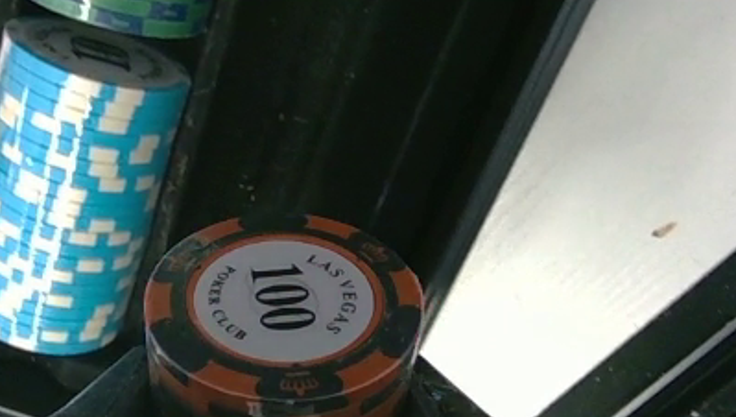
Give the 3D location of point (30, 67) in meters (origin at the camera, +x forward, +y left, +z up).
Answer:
(0.152, 0.066, 0.027)

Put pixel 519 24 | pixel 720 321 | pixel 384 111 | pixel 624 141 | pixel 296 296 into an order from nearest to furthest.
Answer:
pixel 296 296 < pixel 519 24 < pixel 384 111 < pixel 624 141 < pixel 720 321

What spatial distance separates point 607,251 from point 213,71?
0.377 feet

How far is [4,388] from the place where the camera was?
18.2 centimetres

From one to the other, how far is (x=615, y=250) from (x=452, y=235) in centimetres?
7.7

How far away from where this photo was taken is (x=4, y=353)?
0.604ft

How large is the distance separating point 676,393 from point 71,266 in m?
0.180

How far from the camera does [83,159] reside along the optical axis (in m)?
0.159

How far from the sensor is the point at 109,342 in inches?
7.44

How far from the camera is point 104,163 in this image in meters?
0.161

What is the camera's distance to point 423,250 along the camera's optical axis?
0.548ft

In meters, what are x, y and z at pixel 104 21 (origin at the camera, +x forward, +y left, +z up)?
(0.147, 0.049, 0.035)

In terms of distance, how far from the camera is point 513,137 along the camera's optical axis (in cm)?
15.3

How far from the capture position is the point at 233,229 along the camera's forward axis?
126 mm

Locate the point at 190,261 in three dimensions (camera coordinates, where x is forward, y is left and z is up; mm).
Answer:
(119, 27, -8)

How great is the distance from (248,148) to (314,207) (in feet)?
0.071

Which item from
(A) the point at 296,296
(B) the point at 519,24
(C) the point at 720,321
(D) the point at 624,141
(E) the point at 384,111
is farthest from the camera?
(C) the point at 720,321

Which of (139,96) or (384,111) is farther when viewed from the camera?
(384,111)

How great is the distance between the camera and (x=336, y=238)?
12.6cm

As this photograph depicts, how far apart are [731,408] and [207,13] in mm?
184

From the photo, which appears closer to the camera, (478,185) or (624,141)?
(478,185)

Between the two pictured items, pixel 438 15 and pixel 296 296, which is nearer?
pixel 296 296

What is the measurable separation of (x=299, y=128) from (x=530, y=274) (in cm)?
7.6
